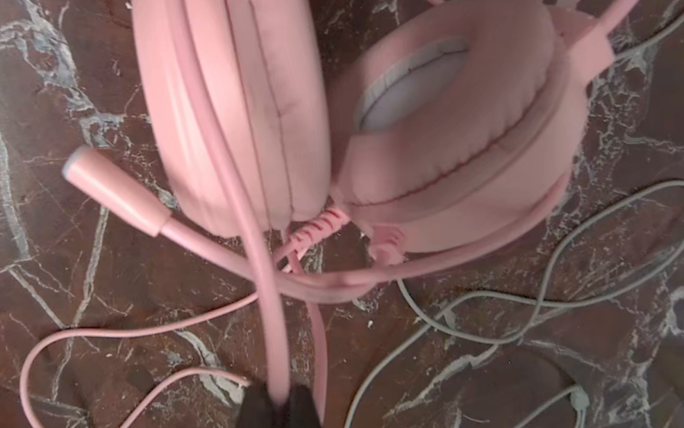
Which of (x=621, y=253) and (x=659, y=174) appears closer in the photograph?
(x=659, y=174)

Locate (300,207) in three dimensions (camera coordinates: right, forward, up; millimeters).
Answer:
(-13, 140, 2)

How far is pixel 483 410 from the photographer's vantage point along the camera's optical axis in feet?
1.56

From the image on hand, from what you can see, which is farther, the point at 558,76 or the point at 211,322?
the point at 211,322

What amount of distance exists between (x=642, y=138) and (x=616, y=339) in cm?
19.8

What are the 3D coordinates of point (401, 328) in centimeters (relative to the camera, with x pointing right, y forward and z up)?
(4.1, 38.5, -7.8)

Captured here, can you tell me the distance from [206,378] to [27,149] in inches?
7.50

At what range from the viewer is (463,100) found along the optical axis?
0.490ft

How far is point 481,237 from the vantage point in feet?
0.53

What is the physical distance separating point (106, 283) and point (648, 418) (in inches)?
23.05

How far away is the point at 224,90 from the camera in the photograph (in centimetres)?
11.4

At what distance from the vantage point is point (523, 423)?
0.51m

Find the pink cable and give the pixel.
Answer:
[269, 294]

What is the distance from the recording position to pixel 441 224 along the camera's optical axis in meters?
0.15

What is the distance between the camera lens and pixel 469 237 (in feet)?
0.52

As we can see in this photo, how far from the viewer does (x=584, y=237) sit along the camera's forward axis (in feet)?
1.36

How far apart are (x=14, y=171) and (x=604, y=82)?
375 mm
